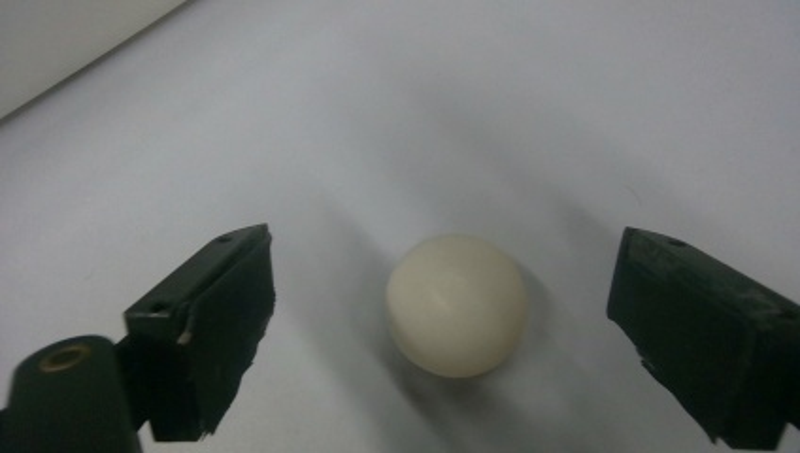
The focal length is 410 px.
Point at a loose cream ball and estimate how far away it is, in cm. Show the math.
Location: (457, 304)
Opposite edges: (456, 234), (456, 378)
Size in the image = 378 - 234 = 144 px
True size ≈ 3.8 cm
Depth = focal length · true size / size in the image = 410 · 3.8 / 144 = 10.8 cm
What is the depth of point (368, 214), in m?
0.153
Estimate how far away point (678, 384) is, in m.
0.075
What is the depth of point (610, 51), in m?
0.170
